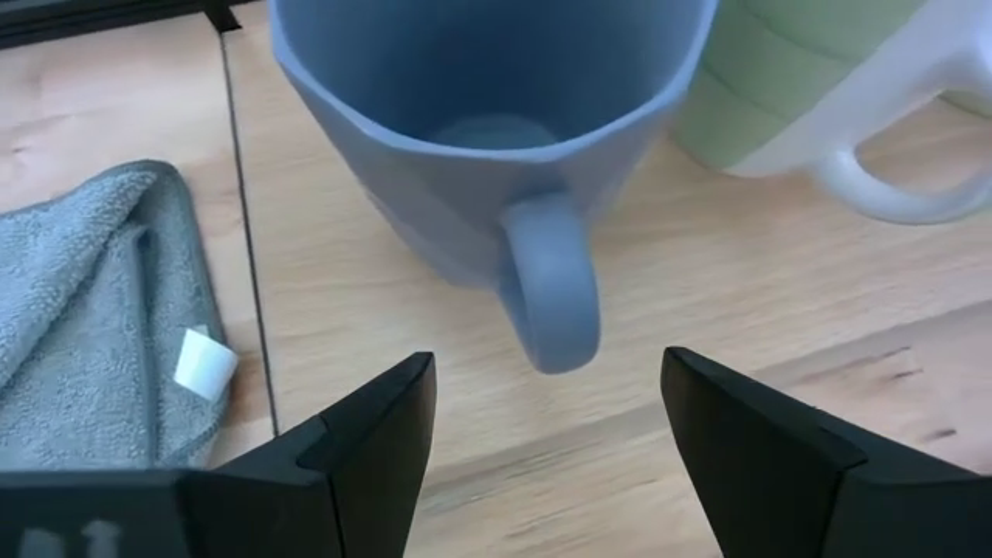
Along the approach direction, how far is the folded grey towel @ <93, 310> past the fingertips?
3.6 inches more.

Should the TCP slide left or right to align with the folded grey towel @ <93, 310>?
left

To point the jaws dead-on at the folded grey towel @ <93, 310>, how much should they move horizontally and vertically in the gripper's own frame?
It's 7.0 inches left and 1.0 inches down in the gripper's frame.

